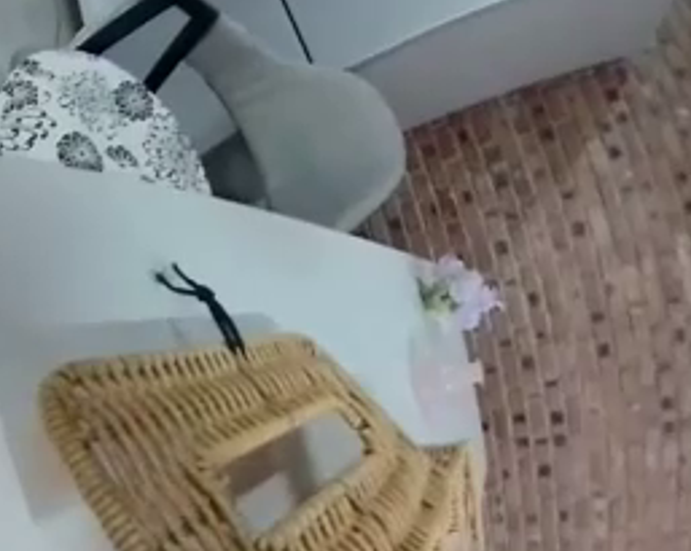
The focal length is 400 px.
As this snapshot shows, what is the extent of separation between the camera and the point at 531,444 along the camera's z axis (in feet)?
4.21

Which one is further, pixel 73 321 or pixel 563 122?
pixel 563 122

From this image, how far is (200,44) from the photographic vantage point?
2.375 feet

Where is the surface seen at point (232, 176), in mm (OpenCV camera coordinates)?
(-252, -238, 934)

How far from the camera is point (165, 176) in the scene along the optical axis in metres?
0.70

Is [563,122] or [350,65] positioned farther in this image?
[563,122]

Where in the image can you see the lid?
[232,482]

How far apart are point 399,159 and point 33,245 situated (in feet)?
2.31

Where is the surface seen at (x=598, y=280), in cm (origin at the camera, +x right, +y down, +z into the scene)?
(76.9, -1.0, 122.1)

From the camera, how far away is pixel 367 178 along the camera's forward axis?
764 mm

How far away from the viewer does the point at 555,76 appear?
3.973 ft

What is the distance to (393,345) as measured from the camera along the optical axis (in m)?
0.56

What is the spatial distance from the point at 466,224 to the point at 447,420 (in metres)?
0.75

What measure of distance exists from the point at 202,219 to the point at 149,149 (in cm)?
52.7

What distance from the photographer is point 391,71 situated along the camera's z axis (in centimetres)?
94.1

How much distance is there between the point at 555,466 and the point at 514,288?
1.964 feet

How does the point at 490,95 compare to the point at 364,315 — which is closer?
the point at 364,315

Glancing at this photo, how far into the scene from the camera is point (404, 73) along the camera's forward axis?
97.4 centimetres
